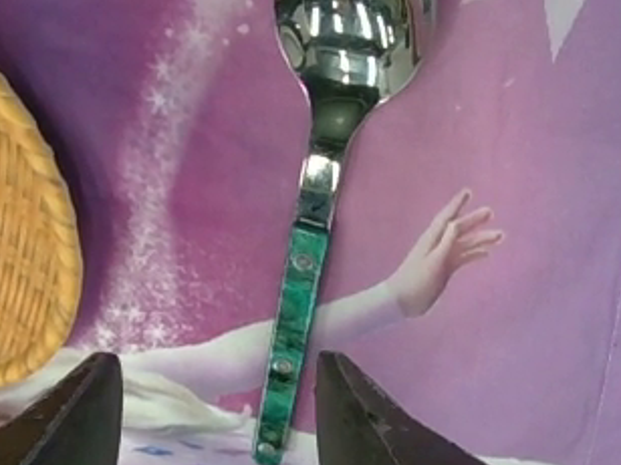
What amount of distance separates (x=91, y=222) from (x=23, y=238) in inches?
1.00

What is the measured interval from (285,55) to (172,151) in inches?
2.18

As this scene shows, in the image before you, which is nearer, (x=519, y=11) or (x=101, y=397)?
(x=101, y=397)

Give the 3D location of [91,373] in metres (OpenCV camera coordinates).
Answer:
(-0.035, 0.023, 0.123)

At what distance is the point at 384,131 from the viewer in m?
0.224

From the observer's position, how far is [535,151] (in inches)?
8.50

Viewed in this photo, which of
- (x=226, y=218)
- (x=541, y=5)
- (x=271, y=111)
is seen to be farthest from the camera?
(x=226, y=218)

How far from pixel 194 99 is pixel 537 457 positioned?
164mm

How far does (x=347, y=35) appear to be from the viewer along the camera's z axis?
0.191 meters

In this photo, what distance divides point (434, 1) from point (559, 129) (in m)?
0.049

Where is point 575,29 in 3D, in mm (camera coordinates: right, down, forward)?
(63, -49, 197)

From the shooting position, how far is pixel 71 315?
27.2cm

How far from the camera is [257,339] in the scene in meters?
0.279

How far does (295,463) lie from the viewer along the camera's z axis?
307 millimetres

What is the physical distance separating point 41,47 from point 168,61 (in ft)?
0.139

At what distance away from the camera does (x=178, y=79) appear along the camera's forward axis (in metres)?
0.233

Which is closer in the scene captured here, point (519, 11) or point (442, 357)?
point (519, 11)

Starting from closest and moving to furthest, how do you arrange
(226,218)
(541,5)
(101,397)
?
1. (101,397)
2. (541,5)
3. (226,218)

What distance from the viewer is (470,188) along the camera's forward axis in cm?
22.6

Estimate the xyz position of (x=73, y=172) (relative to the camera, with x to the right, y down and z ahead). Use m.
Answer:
(-0.079, -0.020, 0.259)

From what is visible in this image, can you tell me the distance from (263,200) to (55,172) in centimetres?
6.6

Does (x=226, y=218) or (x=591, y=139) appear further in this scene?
(x=226, y=218)

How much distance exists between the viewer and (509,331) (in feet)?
0.812
